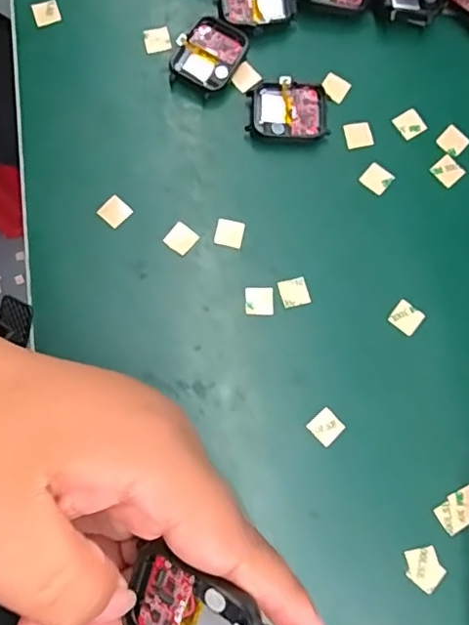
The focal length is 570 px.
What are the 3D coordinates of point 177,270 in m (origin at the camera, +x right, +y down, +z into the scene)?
(-0.033, -0.024, 0.324)

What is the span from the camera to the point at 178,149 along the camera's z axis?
33.9 cm

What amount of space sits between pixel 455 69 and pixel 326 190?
115 millimetres

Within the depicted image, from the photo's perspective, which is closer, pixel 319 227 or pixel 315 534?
pixel 315 534

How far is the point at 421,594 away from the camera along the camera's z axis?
0.989 feet

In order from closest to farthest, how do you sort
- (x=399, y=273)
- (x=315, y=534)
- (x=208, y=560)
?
(x=208, y=560) < (x=315, y=534) < (x=399, y=273)

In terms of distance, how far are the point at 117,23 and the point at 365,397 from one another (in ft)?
0.893

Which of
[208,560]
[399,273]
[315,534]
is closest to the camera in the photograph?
[208,560]

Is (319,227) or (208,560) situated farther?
(319,227)

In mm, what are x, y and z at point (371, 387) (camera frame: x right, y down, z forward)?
(75, 41, 321)

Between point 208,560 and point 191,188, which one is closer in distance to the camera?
point 208,560

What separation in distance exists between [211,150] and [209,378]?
5.40 inches

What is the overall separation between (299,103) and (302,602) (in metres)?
0.270

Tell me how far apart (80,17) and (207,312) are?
8.15 inches

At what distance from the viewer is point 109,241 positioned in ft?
1.067

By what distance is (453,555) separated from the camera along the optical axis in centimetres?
30.7

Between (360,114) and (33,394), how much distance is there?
0.272m

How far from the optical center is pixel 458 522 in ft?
1.016

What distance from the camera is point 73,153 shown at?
0.335 meters

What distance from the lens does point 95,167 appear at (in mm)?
333

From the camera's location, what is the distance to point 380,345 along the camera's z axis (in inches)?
12.89

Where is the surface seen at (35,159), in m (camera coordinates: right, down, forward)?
(-0.119, -0.091, 0.332)

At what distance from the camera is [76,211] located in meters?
0.327
